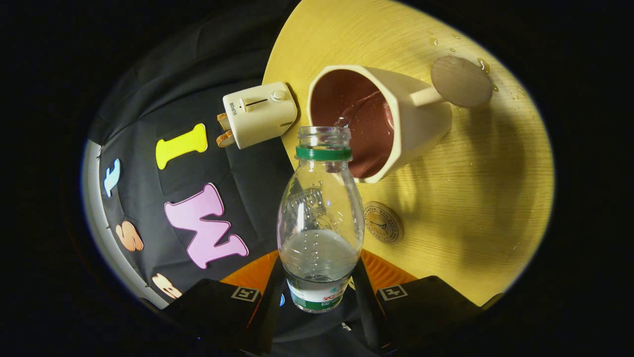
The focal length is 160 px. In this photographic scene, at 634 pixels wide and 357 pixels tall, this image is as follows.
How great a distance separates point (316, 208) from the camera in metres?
0.089

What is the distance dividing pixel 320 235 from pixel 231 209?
0.608 m

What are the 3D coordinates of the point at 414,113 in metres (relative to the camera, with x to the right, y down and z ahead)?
(0.049, -0.043, 0.066)

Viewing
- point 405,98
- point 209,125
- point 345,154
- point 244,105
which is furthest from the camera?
point 209,125

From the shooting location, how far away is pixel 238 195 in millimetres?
592

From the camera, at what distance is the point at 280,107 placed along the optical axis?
1.096ft

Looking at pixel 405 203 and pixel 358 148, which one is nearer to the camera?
pixel 358 148

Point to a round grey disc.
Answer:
[460, 82]

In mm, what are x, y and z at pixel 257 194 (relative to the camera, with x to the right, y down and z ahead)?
(-254, 44, 617)

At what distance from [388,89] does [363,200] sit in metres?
0.272

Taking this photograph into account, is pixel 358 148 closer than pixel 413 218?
Yes

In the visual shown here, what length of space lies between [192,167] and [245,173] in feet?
0.873

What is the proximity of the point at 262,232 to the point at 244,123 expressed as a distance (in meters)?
0.481

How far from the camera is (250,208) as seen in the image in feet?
1.972

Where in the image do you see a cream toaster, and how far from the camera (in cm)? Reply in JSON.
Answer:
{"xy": [257, 114], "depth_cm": 31.8}

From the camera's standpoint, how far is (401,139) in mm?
68

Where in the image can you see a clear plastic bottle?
(319, 217)

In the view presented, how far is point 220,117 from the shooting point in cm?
35.2

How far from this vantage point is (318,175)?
0.089m

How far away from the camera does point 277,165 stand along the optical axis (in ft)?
2.158

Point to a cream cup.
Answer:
(391, 119)

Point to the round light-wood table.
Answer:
[495, 198]

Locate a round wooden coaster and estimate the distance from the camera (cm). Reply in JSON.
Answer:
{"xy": [382, 221], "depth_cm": 27.8}
